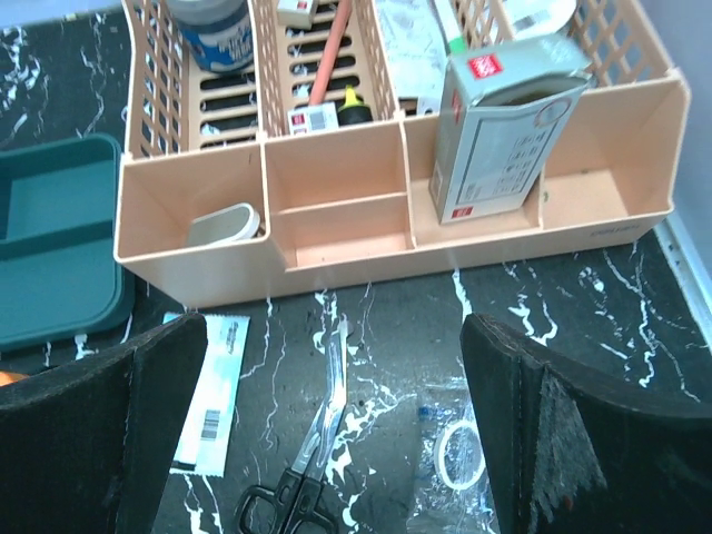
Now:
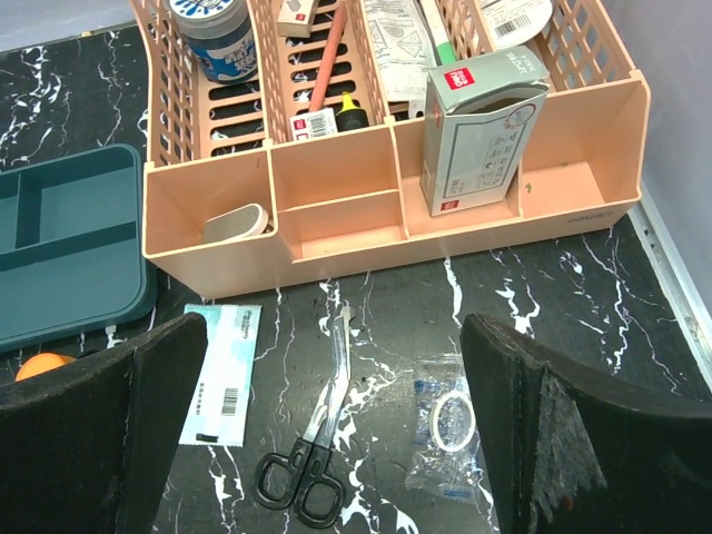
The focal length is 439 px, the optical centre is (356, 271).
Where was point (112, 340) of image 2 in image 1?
[82, 351]
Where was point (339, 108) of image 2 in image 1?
[342, 103]
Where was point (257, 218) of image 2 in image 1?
[247, 220]
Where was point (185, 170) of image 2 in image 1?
[168, 164]
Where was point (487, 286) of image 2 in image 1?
[500, 302]
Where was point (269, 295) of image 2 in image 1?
[259, 306]
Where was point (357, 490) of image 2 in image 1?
[351, 530]
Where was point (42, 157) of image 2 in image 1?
[15, 146]
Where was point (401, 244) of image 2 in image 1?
[406, 253]
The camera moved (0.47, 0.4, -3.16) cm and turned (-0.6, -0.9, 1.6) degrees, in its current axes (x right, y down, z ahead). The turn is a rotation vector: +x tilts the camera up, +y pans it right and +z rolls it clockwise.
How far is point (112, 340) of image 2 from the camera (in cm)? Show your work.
In image 1: (82, 351)
Lens distortion: small
With the camera's turn undone = (82, 351) rotated by (0.6, 0.9, -1.6) degrees = (94, 353)
Shift in x = 94 − 112 = -18 px
Pixels from centre = 94 − 356 = -262 px
Depth = (focal length × move right − pixels from centre × move ahead) / shift = (439 × 0.47 − (-262) × (-3.16)) / (-18) = (206.33 − 827.92) / (-18) = -621.59 / (-18) = 34.5 cm
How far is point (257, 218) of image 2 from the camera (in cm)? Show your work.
In image 1: (247, 220)
Lens distortion: small
With the camera's turn undone = (247, 220) rotated by (0.6, 0.9, -1.6) degrees = (253, 218)
Shift in x = 253 − 257 = -4 px, too small to triangulate
Estimated depth ≈ 30.1 cm
